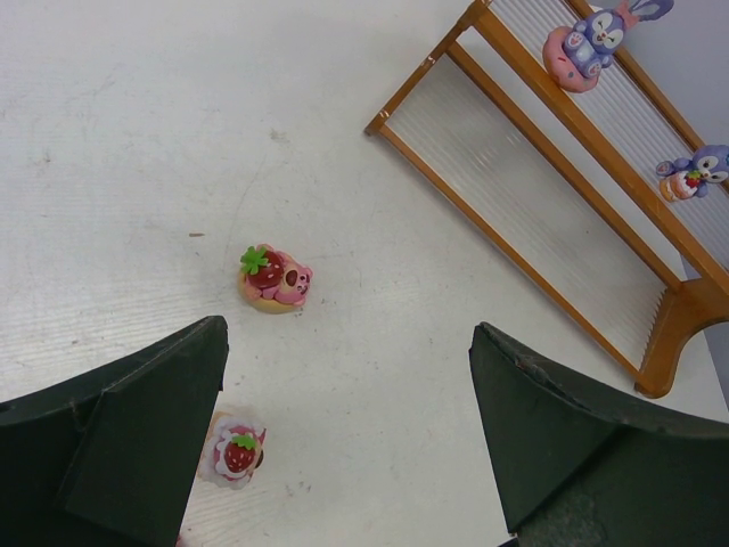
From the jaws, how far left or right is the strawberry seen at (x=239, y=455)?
left 3.0 inches

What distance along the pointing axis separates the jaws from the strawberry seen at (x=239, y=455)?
0.6 inches

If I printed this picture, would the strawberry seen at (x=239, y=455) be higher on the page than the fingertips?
no

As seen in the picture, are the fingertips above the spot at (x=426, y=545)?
yes

